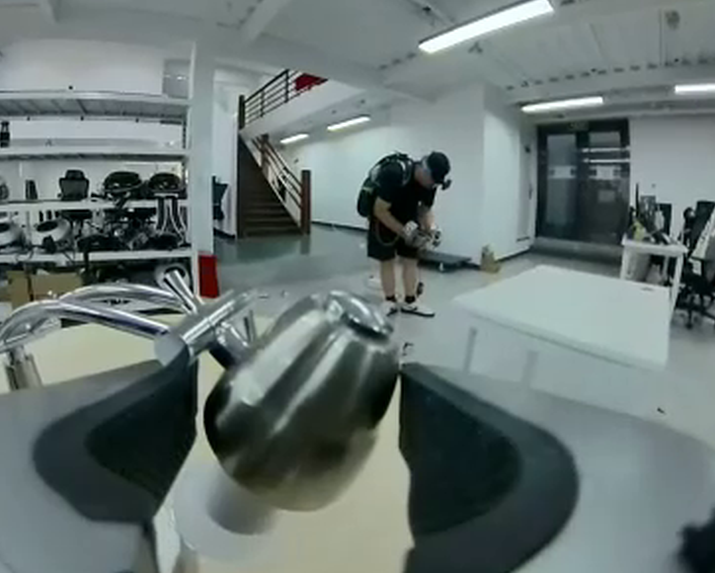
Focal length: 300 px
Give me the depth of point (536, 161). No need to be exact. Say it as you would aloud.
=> five hundred fifty-seven centimetres
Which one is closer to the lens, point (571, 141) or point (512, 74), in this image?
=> point (512, 74)
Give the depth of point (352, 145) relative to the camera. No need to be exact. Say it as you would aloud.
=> five hundred sixty-one centimetres
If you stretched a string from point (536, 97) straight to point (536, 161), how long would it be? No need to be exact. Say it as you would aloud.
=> one hundred ninety-eight centimetres
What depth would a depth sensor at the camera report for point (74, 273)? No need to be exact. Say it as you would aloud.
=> one hundred sixty-five centimetres
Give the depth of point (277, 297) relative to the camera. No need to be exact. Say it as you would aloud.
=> three hundred one centimetres
